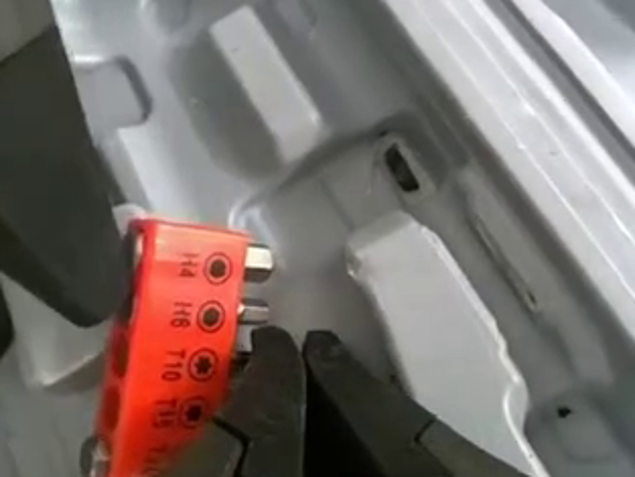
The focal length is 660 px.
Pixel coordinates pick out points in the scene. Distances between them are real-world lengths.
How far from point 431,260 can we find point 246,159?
40 mm

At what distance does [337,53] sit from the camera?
0.403ft

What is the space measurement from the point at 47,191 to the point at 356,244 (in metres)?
0.051

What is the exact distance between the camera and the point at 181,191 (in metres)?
0.126

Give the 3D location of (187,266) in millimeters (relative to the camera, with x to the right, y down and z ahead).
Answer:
(-21, 5, 105)

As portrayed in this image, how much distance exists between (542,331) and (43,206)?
74 millimetres

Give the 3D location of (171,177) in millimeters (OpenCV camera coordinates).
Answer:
(-29, -12, 127)

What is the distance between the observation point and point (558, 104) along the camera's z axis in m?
0.106

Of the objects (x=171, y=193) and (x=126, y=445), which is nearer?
(x=126, y=445)

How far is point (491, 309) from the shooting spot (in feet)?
0.348

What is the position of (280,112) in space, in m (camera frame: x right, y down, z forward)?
(-0.007, -0.023, 0.122)

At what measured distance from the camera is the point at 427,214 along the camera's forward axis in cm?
11.3

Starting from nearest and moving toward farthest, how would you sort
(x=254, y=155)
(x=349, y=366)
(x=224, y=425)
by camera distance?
(x=224, y=425) → (x=349, y=366) → (x=254, y=155)

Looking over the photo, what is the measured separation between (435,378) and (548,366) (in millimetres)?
17

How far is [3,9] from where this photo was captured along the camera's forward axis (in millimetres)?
70

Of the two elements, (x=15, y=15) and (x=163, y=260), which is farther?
(x=163, y=260)

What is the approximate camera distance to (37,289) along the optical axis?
0.292 ft

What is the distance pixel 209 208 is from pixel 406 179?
0.121 ft

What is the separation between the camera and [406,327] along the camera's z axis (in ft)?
0.345

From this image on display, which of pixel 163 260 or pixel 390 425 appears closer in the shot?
pixel 390 425

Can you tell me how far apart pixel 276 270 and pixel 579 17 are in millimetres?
77

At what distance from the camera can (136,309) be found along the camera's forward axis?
10.0 centimetres

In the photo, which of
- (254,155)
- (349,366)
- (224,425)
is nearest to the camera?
(224,425)
